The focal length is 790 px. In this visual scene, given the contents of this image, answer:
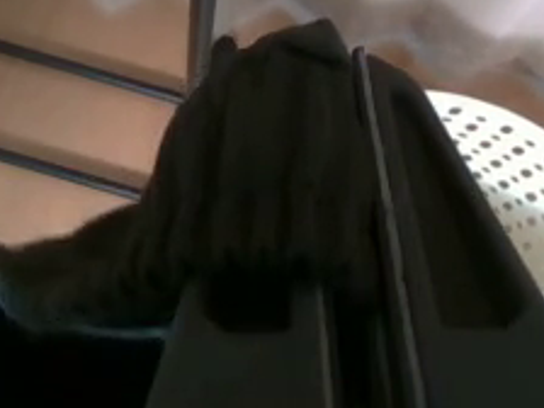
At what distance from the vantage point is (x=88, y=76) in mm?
1247

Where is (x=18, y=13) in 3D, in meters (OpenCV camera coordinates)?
(-0.410, -0.310, 1.258)

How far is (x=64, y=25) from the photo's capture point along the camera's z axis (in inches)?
49.79

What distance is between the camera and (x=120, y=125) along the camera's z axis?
1.244 m

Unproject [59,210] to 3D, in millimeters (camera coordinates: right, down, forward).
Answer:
(-321, 7, 1211)

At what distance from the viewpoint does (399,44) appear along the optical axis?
129.9cm

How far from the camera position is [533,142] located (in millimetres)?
1003

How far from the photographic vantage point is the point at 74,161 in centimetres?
122.4

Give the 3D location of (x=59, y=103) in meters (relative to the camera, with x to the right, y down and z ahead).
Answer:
(-0.333, -0.160, 1.238)

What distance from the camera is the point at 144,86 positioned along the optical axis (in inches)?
49.24

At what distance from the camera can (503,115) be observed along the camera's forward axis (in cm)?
98.6

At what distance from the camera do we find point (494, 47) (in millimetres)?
1143
